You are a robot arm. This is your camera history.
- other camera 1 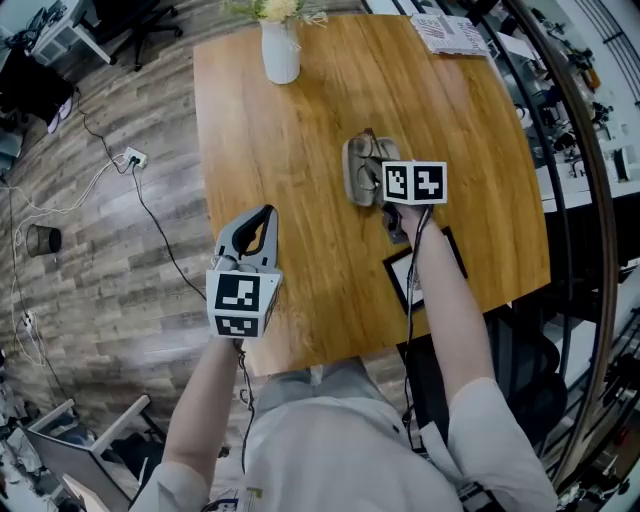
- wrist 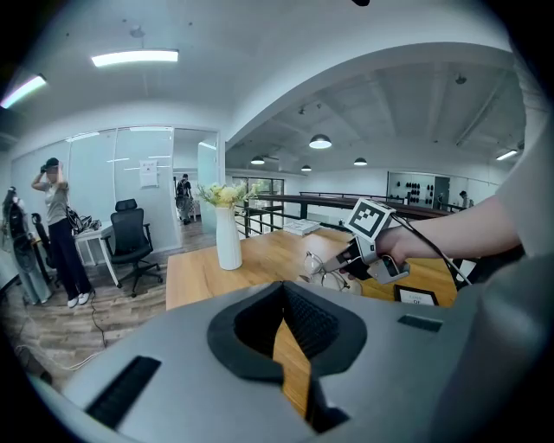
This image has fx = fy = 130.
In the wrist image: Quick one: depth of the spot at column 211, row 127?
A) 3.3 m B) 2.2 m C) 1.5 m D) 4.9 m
B
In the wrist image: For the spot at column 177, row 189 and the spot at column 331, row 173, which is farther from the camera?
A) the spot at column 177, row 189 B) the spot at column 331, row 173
B
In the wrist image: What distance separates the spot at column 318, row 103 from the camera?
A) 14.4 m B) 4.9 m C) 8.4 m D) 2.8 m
D
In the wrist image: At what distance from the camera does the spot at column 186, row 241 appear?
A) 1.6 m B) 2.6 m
B
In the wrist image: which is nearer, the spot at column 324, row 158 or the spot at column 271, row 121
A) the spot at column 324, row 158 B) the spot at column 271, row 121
B
